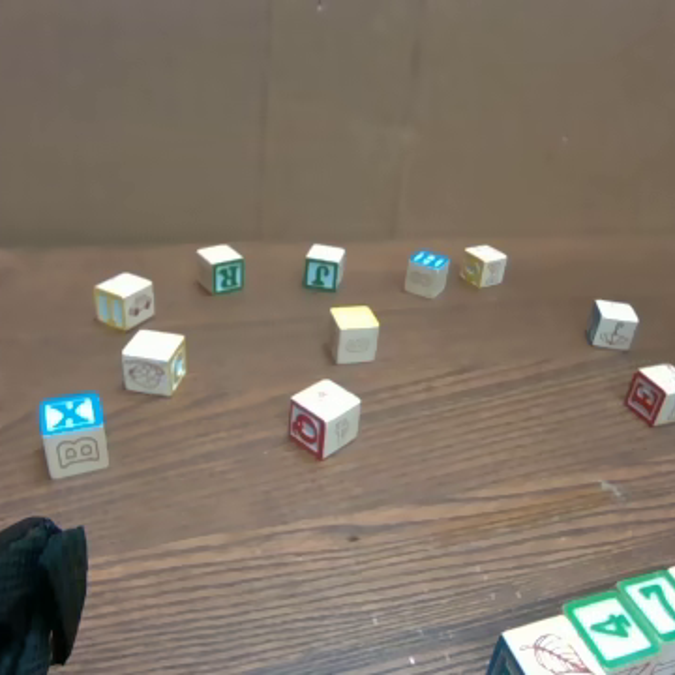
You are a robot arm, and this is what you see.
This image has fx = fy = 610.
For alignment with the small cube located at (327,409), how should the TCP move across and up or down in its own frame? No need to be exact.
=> Left by 2 centimetres, down by 12 centimetres.
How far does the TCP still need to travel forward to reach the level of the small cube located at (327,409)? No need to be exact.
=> 23 centimetres.
